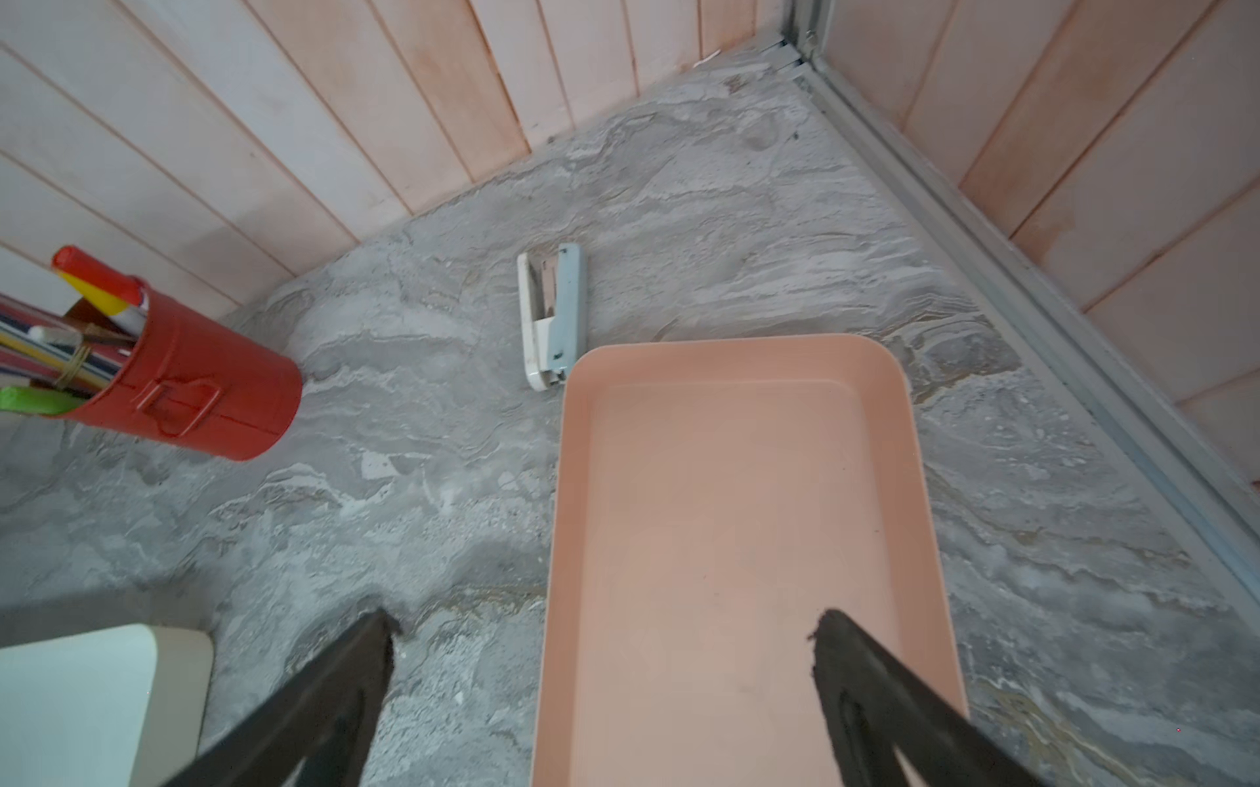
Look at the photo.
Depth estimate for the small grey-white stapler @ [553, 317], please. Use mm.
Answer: ~315 millimetres
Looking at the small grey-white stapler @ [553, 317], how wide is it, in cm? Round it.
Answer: ~5 centimetres
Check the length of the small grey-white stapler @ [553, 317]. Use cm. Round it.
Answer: ~9 centimetres
